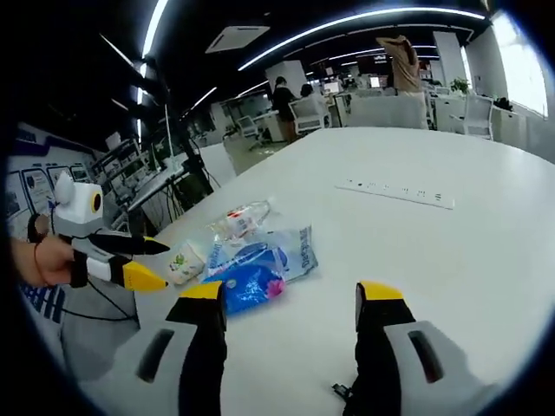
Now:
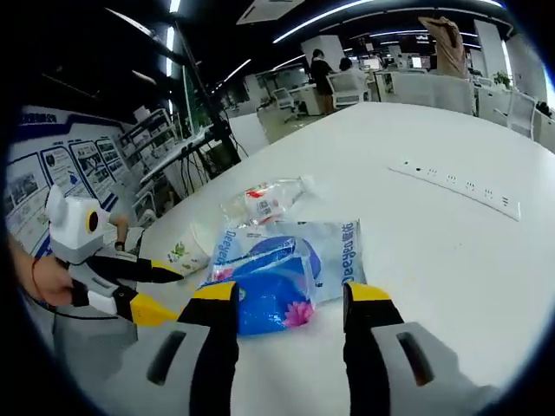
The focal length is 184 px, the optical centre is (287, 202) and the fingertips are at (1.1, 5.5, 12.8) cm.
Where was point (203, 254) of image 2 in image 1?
[199, 261]
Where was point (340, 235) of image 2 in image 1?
[298, 237]
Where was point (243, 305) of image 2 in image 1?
[234, 291]
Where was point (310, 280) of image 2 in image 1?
[279, 265]
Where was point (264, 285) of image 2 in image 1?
[249, 273]
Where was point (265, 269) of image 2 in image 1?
[248, 262]
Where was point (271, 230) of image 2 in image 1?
[249, 240]
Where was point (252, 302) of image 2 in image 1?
[241, 287]
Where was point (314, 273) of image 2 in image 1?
[283, 262]
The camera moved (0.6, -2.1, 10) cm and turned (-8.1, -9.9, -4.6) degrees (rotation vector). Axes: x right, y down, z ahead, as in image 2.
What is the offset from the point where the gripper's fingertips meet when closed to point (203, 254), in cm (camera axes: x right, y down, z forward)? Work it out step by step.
Same point in image 1: (199, 261)
Lens distortion: too large to triangulate
Estimated depth ≈ 23.8 cm
Right of the camera ≈ -12.1 cm
Down from the camera ≈ 7.5 cm
From the fingertips = (right, down, depth) - fingertips = (-12.1, 7.5, 23.8) - (1.1, 5.5, 12.8) = (-13.2, 2.0, 11.0) cm
Between the fingers? no
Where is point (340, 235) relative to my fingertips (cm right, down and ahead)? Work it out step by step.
Same point in image 1: (298, 237)
Lens distortion: small
Corrected for the turn = (298, 237) rotated by (8.1, 9.9, 4.6) degrees = (328, 213)
Disparity in y = 213 - 235 = -22 px
Pixels from centre = 213 - 202 = 11 px
Depth = (focal length × move down - pixels from centre × move ahead) / disparity = (184 × (-2.1) - 11 × 10) / (-22) = (-386.4 - 110) / (-22) = -496.4 / (-22) = 22.6 cm
Right of the camera ≈ 6.8 cm
Down from the camera ≈ 4.2 cm
From the fingertips = (right, down, depth) - fingertips = (6.8, 4.2, 22.6) - (1.1, 5.5, 12.8) = (5.7, -1.3, 9.8) cm
Between the fingers? no
